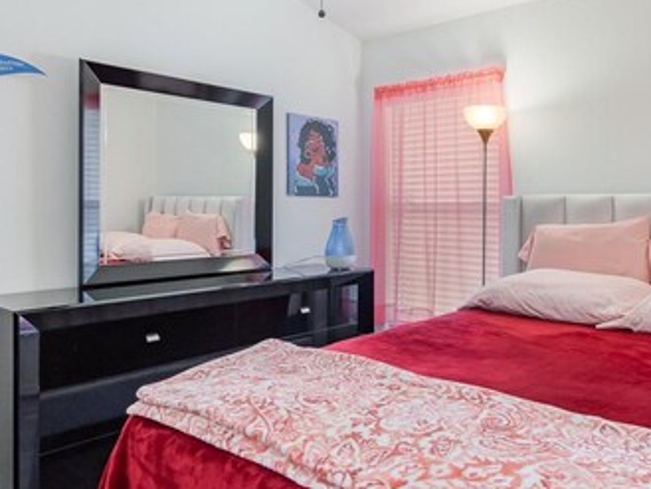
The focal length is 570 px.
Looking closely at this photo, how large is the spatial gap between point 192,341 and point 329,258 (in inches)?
37.2

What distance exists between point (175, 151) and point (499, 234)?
5.87ft

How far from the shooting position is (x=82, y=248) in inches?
109

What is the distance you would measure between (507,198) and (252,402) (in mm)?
2150

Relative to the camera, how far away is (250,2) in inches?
132

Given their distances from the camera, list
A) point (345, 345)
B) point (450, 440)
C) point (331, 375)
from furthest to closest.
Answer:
point (345, 345), point (331, 375), point (450, 440)

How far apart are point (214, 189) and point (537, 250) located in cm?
174

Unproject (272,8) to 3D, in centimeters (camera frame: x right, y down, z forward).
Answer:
(-29, -140, 346)

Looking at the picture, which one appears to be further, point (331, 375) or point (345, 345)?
point (345, 345)

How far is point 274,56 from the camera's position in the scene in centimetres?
350

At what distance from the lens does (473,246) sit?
3311 mm

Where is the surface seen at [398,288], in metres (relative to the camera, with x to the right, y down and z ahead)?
(0.50, 0.28, 3.72)

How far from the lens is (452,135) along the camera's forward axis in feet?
11.1

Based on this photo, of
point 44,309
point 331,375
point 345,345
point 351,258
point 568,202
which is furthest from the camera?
point 351,258

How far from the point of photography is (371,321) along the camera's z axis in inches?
137

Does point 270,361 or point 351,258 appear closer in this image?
point 270,361

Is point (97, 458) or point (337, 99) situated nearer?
point (97, 458)

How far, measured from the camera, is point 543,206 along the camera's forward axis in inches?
111

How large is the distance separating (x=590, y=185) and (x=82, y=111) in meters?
2.42

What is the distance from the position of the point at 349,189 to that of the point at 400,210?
0.45 meters

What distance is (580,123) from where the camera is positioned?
110 inches

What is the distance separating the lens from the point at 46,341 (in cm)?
241

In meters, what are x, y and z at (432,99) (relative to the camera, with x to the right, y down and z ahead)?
(0.67, -0.90, 3.46)
